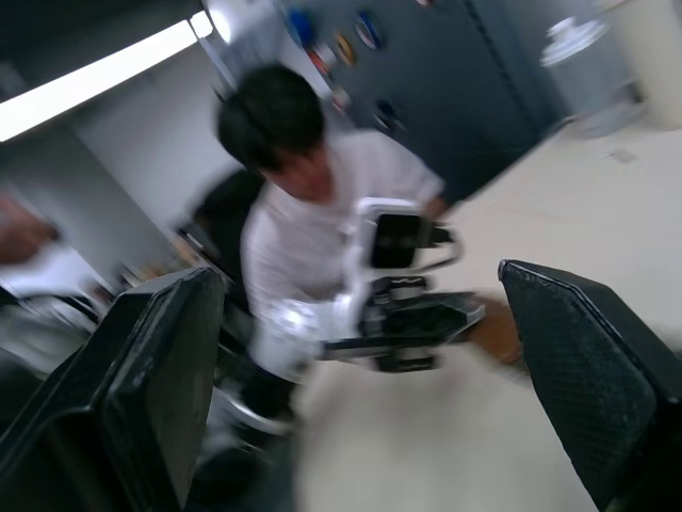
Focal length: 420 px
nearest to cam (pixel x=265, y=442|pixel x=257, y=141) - pixel x=265, y=442
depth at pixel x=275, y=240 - 32 inches
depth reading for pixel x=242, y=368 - 15 inches
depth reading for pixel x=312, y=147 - 29 inches
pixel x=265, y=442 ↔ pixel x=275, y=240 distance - 19 inches
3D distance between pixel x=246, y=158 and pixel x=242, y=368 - 18 inches
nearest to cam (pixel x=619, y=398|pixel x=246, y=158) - pixel x=619, y=398
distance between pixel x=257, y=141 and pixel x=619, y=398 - 28 inches
